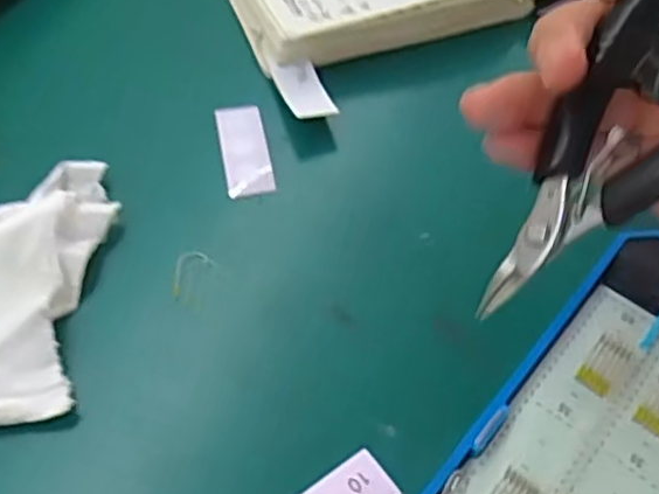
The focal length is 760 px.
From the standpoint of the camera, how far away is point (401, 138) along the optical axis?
330 mm

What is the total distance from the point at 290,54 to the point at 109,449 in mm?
178

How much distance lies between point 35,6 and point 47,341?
0.20 m

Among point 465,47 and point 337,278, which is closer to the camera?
point 337,278

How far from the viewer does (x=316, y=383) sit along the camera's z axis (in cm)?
25.4

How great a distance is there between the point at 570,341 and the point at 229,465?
0.12m

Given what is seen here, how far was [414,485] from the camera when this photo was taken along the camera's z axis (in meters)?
0.24

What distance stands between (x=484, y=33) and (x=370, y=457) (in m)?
0.21

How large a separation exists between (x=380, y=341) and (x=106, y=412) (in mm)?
93

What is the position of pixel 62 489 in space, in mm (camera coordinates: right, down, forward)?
(-82, 75, 238)

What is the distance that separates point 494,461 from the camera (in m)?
0.24

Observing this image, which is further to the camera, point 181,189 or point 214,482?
point 181,189

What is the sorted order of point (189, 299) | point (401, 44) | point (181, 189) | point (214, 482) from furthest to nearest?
point (401, 44)
point (181, 189)
point (189, 299)
point (214, 482)

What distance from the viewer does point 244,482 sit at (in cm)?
23.7

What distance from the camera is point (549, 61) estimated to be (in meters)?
0.18

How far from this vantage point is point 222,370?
10.07 inches

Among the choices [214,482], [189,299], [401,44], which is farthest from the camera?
[401,44]

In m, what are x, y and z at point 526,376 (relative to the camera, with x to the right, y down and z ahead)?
(0.064, 0.042, 0.248)

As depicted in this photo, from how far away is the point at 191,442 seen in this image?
24.4 cm

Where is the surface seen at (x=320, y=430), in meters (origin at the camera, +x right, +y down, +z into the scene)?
(-0.003, 0.059, 0.246)

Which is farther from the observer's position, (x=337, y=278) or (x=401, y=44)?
(x=401, y=44)

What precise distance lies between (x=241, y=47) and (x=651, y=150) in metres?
0.21

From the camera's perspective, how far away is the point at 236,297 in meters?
0.27
